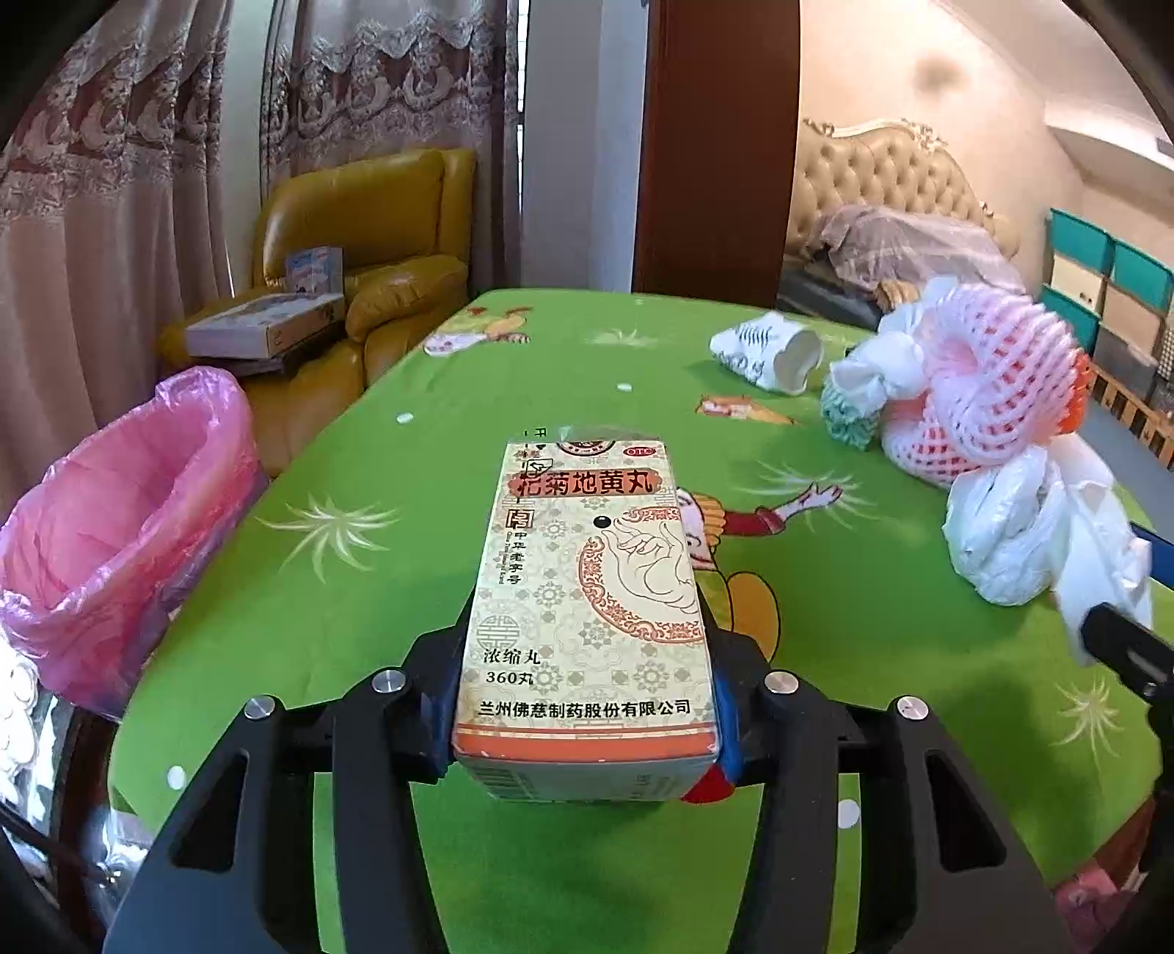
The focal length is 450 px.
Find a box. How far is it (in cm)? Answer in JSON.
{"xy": [585, 697], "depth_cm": 8.1}
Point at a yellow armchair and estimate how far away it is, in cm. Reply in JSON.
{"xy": [397, 213], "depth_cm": 117.0}
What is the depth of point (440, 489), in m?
0.211
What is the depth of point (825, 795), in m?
0.048
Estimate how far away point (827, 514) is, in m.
0.203
